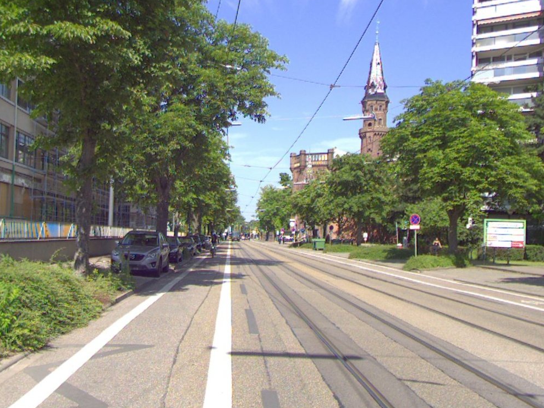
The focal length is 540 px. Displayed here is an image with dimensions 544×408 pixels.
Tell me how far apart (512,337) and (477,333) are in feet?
1.49

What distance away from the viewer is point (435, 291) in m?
15.1

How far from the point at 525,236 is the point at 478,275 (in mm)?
28217

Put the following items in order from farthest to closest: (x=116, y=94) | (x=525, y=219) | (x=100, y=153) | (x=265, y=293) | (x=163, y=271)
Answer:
1. (x=525, y=219)
2. (x=163, y=271)
3. (x=100, y=153)
4. (x=265, y=293)
5. (x=116, y=94)

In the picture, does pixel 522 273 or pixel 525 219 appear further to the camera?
pixel 525 219

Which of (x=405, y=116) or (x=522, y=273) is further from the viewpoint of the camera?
(x=405, y=116)

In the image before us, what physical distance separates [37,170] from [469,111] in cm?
3306

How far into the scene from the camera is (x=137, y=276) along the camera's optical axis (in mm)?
15507

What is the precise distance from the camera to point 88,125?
12.5 m

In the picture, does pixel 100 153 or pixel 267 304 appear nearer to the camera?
pixel 267 304

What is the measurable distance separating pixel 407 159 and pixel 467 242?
9160 millimetres

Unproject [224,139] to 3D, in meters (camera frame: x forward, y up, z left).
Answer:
(54.71, 6.23, 4.91)

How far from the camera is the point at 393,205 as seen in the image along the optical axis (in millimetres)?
61304

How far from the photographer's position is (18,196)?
40.6m

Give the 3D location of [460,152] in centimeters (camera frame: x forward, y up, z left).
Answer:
(3086, 260, -980)

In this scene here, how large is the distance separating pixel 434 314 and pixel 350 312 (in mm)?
1607

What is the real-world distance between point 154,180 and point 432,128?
1618 cm

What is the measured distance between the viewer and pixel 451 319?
9.98 metres

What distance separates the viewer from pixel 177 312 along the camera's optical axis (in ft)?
30.1

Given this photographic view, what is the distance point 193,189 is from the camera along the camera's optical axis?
43145mm

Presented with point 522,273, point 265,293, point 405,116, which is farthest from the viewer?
point 405,116

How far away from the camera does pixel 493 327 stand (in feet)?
31.0

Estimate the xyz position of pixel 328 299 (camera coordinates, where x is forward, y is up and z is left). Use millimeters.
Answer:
(12090, -2024, -1179)
